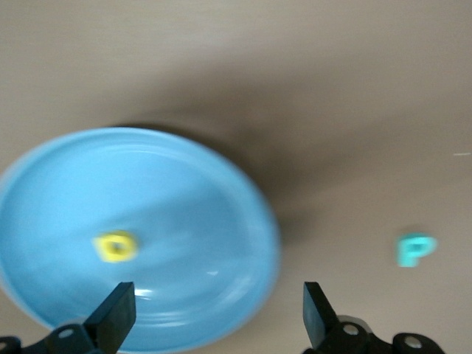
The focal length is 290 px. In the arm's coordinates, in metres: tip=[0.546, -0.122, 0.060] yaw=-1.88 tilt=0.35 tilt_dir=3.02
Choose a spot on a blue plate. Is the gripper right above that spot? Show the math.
Blue plate: at (200, 225)
Spot straight below the gripper: (218, 230)
Offset right in the image ≈ -0.014 m
Offset up in the image ≈ 0.005 m
Image right, in the arm's axes = (cos(yaw), sin(yaw)) = (cos(-1.88), sin(-1.88)) = (-0.304, -0.953)
Image up, in the arm's axes = (-sin(yaw), cos(yaw)) = (0.953, -0.304)
Move = offset right × image right + offset up × image up = -0.014 × (-0.304, -0.953) + 0.005 × (0.953, -0.304) = (0.009, 0.012) m
New position = tip + move = (0.546, -0.122) + (0.009, 0.012) = (0.555, -0.110) m
Distance to move = √(0.009² + 0.012²) = 0.015 m
Lined up (within 0.02 m)? 0.015 < 0.02, so yes
